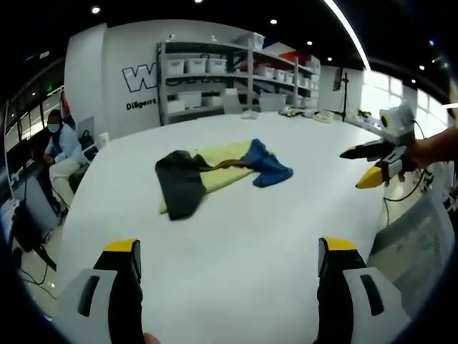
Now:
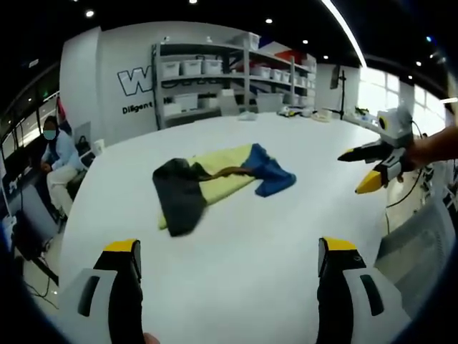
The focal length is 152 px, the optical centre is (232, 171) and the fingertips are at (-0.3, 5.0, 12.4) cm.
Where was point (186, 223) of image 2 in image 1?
[186, 208]
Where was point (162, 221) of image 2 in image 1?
[163, 206]
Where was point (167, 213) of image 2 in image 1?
[167, 199]
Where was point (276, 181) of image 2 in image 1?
[273, 174]
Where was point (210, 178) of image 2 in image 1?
[211, 169]
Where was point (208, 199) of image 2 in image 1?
[207, 188]
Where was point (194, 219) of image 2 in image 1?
[193, 205]
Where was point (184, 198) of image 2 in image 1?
[185, 185]
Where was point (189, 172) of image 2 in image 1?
[191, 163]
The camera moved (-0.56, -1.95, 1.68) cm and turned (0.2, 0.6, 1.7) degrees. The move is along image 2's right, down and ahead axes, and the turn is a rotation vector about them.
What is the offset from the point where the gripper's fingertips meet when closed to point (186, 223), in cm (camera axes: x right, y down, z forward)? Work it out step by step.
Same point in image 1: (186, 208)
Lens distortion: too large to triangulate
Estimated depth ≈ 25.0 cm
Right of the camera ≈ -8.1 cm
Down from the camera ≈ 9.1 cm
From the fingertips = (right, down, depth) - fingertips = (-8.1, 9.1, 25.0) - (-0.3, 5.0, 12.4) = (-7.8, 4.1, 12.6) cm
Between the fingers? no
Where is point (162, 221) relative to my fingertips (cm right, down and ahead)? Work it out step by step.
Same point in image 1: (163, 206)
Lens distortion: too large to triangulate
Estimated depth ≈ 25.6 cm
Right of the camera ≈ -13.1 cm
Down from the camera ≈ 9.5 cm
From the fingertips = (right, down, depth) - fingertips = (-13.1, 9.5, 25.6) - (-0.3, 5.0, 12.4) = (-12.8, 4.5, 13.2) cm
Between the fingers? no
